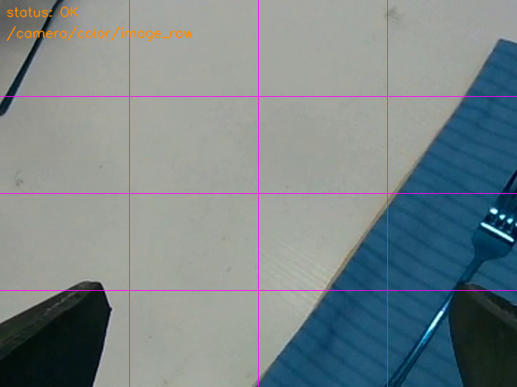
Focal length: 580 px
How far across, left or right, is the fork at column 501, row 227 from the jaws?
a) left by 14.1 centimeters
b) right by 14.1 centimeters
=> b)
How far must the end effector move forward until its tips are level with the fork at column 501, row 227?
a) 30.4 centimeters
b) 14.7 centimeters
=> b)
